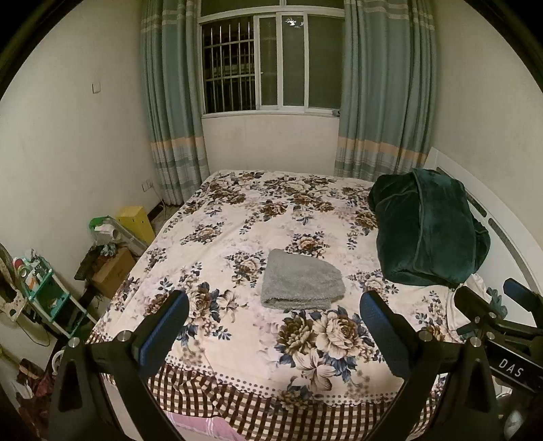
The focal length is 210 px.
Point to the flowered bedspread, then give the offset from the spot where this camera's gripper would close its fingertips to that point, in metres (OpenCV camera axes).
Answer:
(238, 217), offset (-0.212, -0.093, 1.114)

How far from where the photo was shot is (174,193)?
7.274 feet

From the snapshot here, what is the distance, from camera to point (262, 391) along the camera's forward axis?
50.9 cm

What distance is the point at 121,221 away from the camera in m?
1.604

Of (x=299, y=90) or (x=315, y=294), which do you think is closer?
(x=315, y=294)

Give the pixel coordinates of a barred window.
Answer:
(268, 64)

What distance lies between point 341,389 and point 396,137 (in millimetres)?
1872

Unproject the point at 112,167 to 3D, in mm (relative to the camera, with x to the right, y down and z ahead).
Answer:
(-1534, -566, 1504)

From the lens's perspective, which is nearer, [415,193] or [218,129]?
[415,193]

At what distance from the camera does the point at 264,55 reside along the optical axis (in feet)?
4.868

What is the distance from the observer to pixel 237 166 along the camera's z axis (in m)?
2.046

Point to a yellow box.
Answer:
[136,222]

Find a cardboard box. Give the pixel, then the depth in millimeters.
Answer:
(114, 271), 1244 millimeters

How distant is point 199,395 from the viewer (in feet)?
1.541

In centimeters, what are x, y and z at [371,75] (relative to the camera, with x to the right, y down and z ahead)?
(81.8, -126.7, 127.2)

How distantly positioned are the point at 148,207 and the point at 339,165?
209.3cm

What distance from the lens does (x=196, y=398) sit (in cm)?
45.7

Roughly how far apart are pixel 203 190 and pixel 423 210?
4.904 feet

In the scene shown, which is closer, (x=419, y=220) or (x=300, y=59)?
(x=419, y=220)

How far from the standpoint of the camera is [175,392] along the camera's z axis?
0.460 metres

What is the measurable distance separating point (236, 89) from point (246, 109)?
256mm
